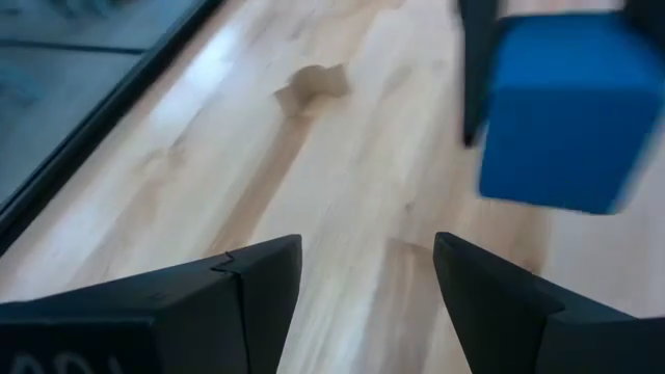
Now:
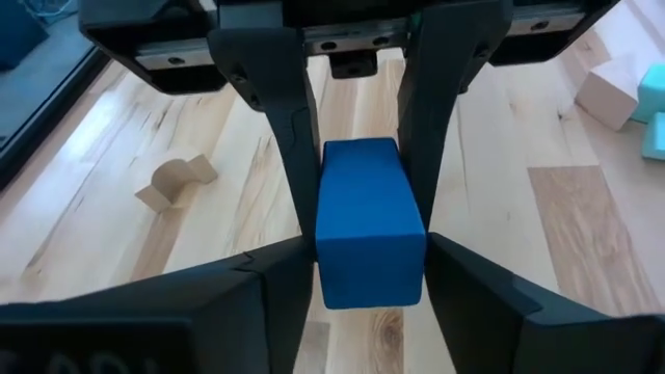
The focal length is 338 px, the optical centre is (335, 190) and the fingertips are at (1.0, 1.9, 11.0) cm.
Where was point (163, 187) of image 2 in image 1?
[298, 92]
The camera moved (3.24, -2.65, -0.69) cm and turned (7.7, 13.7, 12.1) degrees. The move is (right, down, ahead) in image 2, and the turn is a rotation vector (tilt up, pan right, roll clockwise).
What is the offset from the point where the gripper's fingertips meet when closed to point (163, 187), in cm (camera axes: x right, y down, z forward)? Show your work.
In image 1: (298, 92)
Lens distortion: small
With the camera's turn undone = (298, 92) rotated by (-7.7, -13.7, -12.1) degrees = (199, 154)
Parallax in x = 199 - 163 = 36 px
Pixels from centre = 199 - 335 = -136 px
Depth = (focal length × move right - pixels from centre × move ahead) / parallax = (338 × 3.24 - (-136) × (-0.69)) / 36 = (1095.12 - 93.84) / 36 = 1001.28 / 36 = 27.8 cm
Right of the camera = (x - centre x) × depth / focal length = (163 - 335) × 27.8 / 338 = -14.1 cm
Down from the camera = (y - centre y) × depth / focal length = (187 - 190) × 27.8 / 338 = -0.2 cm
From the fingertips = (right, down, depth) - fingertips = (-14.1, -0.2, 27.8) - (1.0, 1.9, 11.0) = (-15.1, -2.1, 16.8) cm
Between the fingers? no
